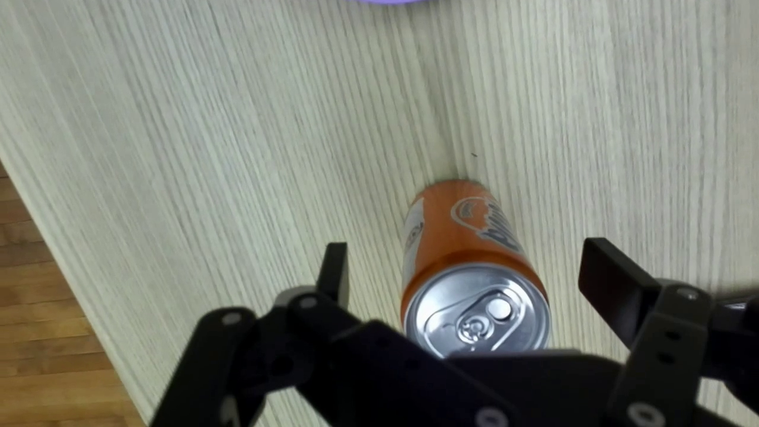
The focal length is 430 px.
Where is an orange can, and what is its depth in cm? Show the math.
Pixel: (472, 300)
Edge pixels: (402, 271), (528, 262)
Apparent size = √((528 − 402)² + (271 − 262)²) = 126 px
Physical size ≈ 4.9 cm
Distance = focal length × physical size / apparent size = 430 × 4.9 / 126 = 16.7 cm
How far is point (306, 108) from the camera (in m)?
0.240
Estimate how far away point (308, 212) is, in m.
0.261
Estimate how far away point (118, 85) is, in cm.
24.3
